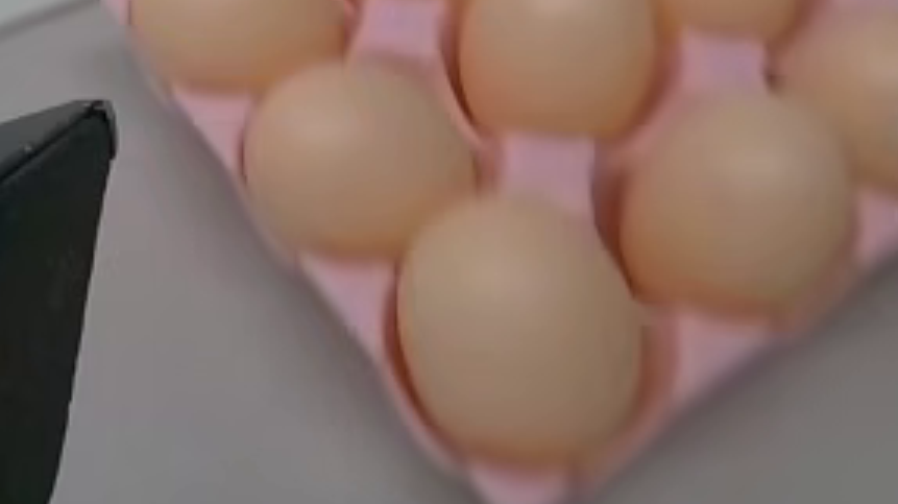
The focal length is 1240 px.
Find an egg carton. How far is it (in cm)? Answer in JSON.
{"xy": [495, 477], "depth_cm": 19.0}
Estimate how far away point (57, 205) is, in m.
0.090
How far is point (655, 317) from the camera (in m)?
0.211
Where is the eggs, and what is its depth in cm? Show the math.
Location: (561, 29)
Opposite edges: (458, 32), (658, 32)
Span in pixels = 658 - 458 = 200 px
Physical span ≈ 3.9 cm
Depth = focal length × physical span / span in pixels = 1240 × 3.9 / 200 = 24.2 cm
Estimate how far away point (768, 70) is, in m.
0.247
